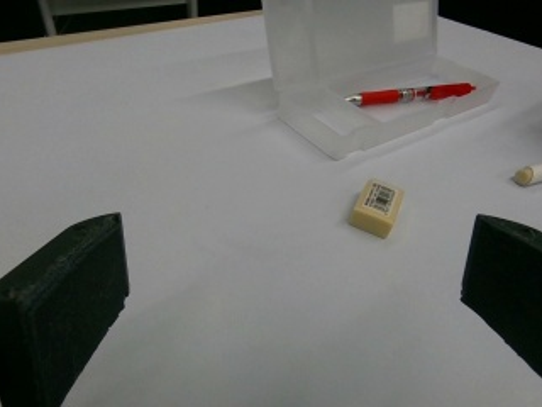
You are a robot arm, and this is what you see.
how far away is the small yellowish eraser at x=373, y=216 from the camera in this shot
Tell me briefly.
Answer: Roughly 20.1 cm.
For a 1 cm opening, is the small yellowish eraser at x=373, y=216 narrow enough? True or false?
Answer: False.
